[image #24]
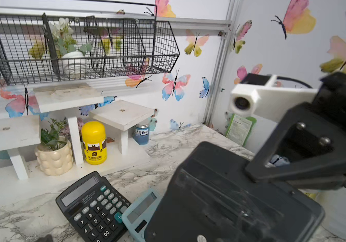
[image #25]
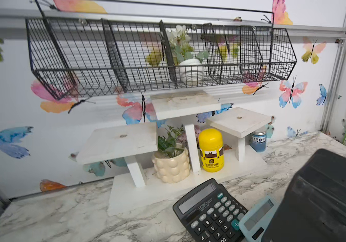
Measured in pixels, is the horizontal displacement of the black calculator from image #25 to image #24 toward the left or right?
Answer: left
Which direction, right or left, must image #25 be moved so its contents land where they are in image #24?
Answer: left
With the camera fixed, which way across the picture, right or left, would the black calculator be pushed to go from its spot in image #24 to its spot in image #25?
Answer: right
